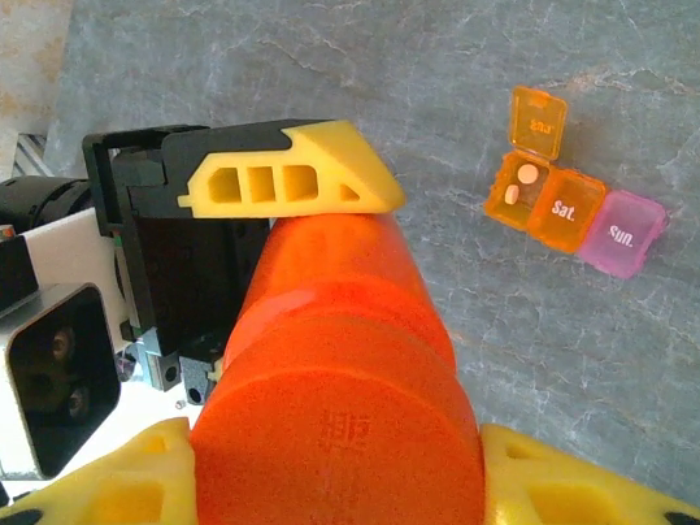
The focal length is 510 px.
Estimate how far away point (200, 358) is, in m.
0.18
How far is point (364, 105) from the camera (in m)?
0.36
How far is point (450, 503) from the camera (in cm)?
6.8
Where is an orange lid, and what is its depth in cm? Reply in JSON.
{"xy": [340, 465], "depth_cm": 7.5}
